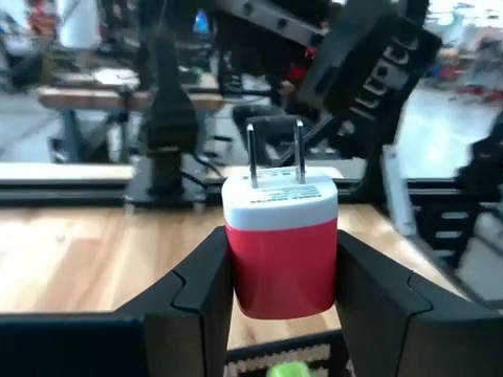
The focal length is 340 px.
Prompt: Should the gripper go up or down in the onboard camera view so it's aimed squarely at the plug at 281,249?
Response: up

